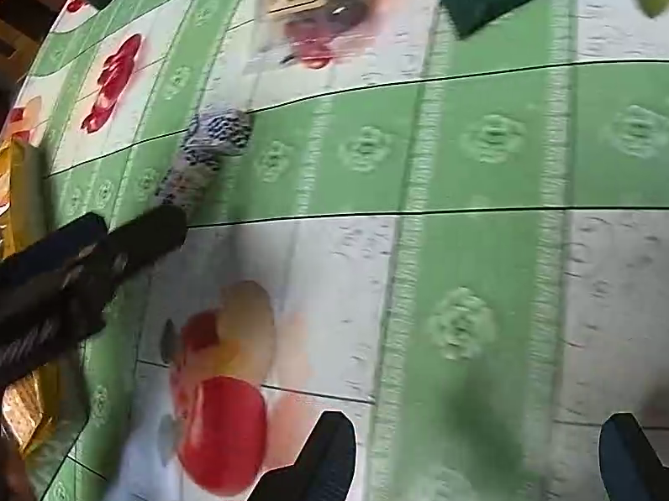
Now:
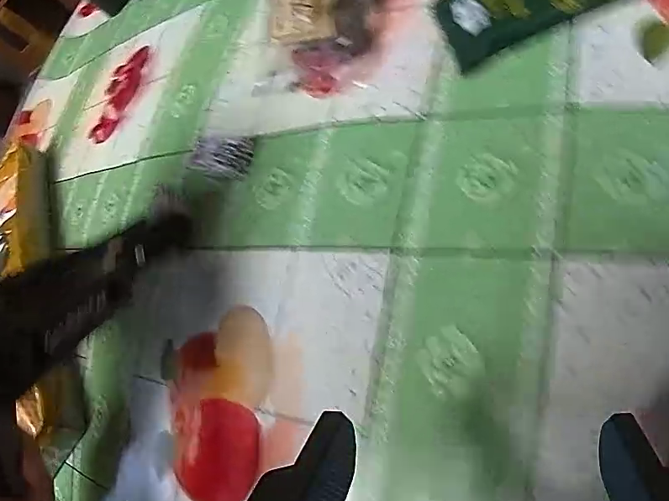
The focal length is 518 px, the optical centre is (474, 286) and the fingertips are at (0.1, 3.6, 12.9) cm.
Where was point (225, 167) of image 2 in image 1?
[222, 141]
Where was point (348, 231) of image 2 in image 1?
[351, 198]
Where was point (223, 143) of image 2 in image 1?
[219, 118]
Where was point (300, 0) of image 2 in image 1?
out of view
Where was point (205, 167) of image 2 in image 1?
[201, 143]
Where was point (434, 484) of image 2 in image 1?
[448, 453]
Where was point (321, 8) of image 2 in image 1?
out of view
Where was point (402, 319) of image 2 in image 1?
[410, 284]
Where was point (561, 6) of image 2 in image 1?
out of view
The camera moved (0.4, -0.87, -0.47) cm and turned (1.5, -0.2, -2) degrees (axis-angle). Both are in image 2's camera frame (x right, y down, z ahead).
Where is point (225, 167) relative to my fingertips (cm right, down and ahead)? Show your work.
Same point in image 1: (222, 141)
Lens distortion: too large to triangulate
Depth ≈ 22.0 cm
Right of the camera ≈ -11.8 cm
Down from the camera ≈ -5.7 cm
From the fingertips = (right, down, depth) - fingertips = (-11.8, -5.7, 22.0) - (0.1, 3.6, 12.9) = (-11.9, -9.3, 9.1) cm
Between the fingers? no
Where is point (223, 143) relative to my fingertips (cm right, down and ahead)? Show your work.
Same point in image 1: (219, 118)
Lens distortion: too large to triangulate
Depth ≈ 22.1 cm
Right of the camera ≈ -12.1 cm
Down from the camera ≈ -6.9 cm
From the fingertips = (right, down, depth) - fingertips = (-12.1, -6.9, 22.1) - (0.1, 3.6, 12.9) = (-12.2, -10.5, 9.2) cm
Between the fingers? no
